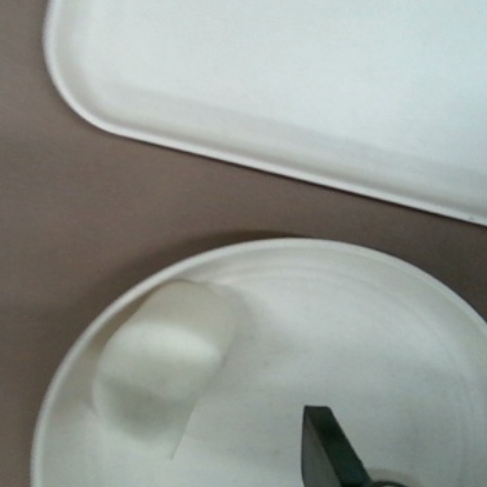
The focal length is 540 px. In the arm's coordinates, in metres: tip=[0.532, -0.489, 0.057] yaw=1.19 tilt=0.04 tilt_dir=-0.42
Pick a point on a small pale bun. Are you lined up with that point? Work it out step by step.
Small pale bun: at (162, 360)
Spot straight below the gripper: (151, 387)
Error right in the image ≈ 0.004 m
Error up in the image ≈ 0.010 m
Image right, in the arm's axes = (cos(yaw), sin(yaw)) = (cos(1.19), sin(1.19)) = (0.372, 0.928)
Image up, in the arm's axes = (-sin(yaw), cos(yaw)) = (-0.928, 0.372)
Move = error right * image right + error up * image up = 0.004 * (0.372, 0.928) + 0.010 * (-0.928, 0.372) = (-0.008, 0.007) m
Goal = tip + move = (0.532, -0.489) + (-0.008, 0.007) = (0.524, -0.482) m
Distance to move = sqrt((-0.008)^2 + 0.007^2) = 0.011 m
Lined up (within 0.02 m)? 0.011 < 0.02, so yes
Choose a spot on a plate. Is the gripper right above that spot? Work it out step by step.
Plate: at (340, 380)
Spot straight below the gripper: (151, 387)
Error right in the image ≈ 0.078 m
Error up in the image ≈ -0.007 m
Image right, in the arm's axes = (cos(yaw), sin(yaw)) = (cos(1.19), sin(1.19)) = (0.372, 0.928)
Image up, in the arm's axes = (-sin(yaw), cos(yaw)) = (-0.928, 0.372)
Move = error right * image right + error up * image up = 0.078 * (0.372, 0.928) + (-0.007) * (-0.928, 0.372) = (0.036, 0.070) m
Goal = tip + move = (0.532, -0.489) + (0.036, 0.070) = (0.568, -0.419) m
Distance to move = sqrt(0.036^2 + 0.070^2) = 0.079 m
Lined up (within 0.02 m)? 0.079 >= 0.02, so no
